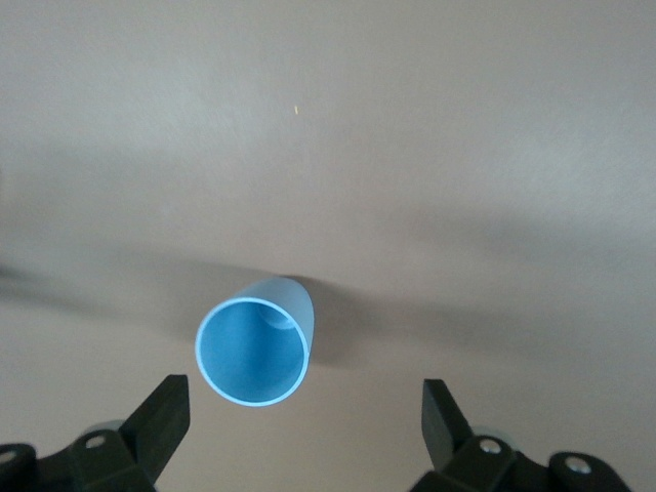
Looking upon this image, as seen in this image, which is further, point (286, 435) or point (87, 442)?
point (286, 435)

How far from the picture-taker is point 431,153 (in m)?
0.333

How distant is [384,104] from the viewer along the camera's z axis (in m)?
0.328

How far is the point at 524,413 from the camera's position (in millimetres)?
373

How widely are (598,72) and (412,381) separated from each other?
30.4 centimetres

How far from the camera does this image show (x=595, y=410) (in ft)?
1.208

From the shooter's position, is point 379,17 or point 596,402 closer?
point 379,17

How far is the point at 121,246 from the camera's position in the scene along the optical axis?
0.368 meters

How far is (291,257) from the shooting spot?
35.9 centimetres

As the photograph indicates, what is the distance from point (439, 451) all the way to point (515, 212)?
0.264 meters

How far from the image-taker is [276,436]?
39.6cm

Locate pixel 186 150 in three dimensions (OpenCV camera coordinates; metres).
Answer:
(-0.127, -0.088, 0.347)

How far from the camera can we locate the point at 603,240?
33.8 cm

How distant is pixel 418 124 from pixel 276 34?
0.138 meters

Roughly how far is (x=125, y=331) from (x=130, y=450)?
0.306 meters

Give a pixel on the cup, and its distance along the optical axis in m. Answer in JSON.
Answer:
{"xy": [254, 353], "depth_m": 0.332}

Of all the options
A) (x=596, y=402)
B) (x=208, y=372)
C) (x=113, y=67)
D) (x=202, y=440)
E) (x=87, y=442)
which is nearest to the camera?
(x=87, y=442)

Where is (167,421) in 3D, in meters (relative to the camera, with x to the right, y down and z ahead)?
(-0.055, 0.058, 0.133)
